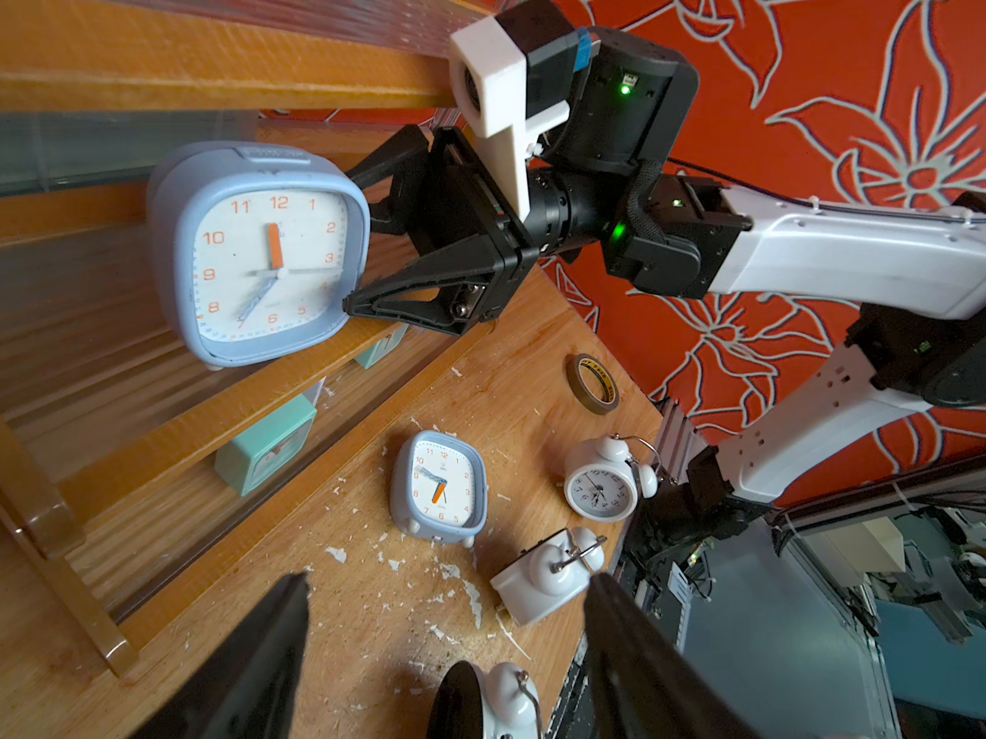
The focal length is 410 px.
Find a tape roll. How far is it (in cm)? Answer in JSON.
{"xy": [601, 404], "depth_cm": 65.0}
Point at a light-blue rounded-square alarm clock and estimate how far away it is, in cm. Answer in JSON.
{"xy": [256, 211], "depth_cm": 17.1}
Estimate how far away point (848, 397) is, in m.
0.37
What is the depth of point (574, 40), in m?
0.18
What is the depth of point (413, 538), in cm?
38.6
